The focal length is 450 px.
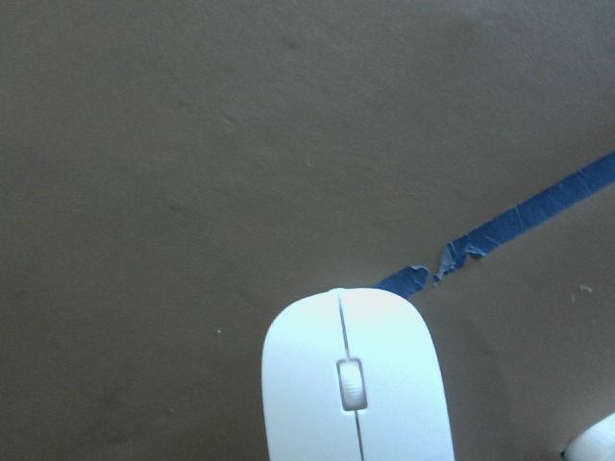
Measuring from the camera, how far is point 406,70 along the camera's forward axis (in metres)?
0.149

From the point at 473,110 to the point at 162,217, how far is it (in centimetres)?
11.1

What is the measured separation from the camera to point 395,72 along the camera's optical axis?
149 mm

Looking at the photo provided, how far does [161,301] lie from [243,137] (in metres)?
0.063

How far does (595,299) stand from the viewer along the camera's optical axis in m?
0.156

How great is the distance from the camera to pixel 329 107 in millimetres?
150

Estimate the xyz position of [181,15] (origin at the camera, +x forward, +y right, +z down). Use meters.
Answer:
(0.147, -0.042, -0.072)

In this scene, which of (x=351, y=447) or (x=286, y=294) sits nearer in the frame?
(x=351, y=447)

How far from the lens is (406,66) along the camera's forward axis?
0.149 m

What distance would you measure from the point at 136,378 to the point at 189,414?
0.074ft

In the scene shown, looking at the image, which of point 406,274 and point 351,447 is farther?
point 406,274

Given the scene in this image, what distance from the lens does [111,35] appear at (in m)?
0.147

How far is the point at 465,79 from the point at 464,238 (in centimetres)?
5.4

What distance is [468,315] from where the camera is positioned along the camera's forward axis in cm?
15.6

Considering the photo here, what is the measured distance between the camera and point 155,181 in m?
0.152

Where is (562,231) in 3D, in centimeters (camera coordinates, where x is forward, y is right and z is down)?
(15.4, 8.8, 0.0)

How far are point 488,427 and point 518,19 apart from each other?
14.2 centimetres

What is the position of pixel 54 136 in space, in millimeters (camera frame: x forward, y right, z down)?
(150, -85, -32)

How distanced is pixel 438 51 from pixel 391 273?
76 millimetres

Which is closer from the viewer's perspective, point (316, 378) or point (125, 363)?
point (316, 378)

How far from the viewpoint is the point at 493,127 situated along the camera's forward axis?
151 millimetres
